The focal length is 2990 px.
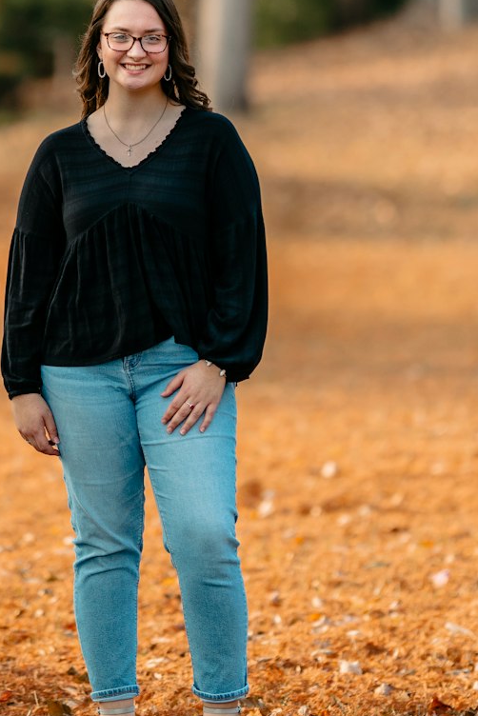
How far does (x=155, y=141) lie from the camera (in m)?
7.44

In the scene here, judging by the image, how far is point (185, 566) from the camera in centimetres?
739

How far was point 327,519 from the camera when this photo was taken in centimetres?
1376

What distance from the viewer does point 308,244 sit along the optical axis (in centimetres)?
3119

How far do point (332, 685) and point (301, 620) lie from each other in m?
1.48

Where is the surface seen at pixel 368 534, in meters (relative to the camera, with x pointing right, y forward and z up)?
(0.57, 13.20, -0.78)

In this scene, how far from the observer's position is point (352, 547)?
1276 cm

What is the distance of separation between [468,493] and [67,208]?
7.13 metres

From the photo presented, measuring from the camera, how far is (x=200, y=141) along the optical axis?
7.41 meters

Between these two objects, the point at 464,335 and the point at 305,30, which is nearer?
the point at 464,335

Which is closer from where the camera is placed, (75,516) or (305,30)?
(75,516)

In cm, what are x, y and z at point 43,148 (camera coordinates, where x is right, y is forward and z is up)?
(-49, 750, 53)

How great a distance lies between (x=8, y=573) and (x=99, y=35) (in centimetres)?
491

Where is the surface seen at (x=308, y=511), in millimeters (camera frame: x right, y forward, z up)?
(323, 14051, -720)

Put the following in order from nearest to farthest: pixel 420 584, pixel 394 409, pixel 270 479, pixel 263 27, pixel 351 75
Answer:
pixel 420 584 < pixel 270 479 < pixel 394 409 < pixel 351 75 < pixel 263 27

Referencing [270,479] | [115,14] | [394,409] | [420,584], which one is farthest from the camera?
[394,409]

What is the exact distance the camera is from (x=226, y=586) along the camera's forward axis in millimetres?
7415

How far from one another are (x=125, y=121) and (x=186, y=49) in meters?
0.27

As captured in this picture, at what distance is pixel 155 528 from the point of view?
13.5 meters

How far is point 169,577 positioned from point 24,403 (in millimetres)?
4616

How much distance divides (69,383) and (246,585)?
451 cm

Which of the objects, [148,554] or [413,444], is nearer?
[148,554]

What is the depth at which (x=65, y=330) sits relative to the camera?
744cm
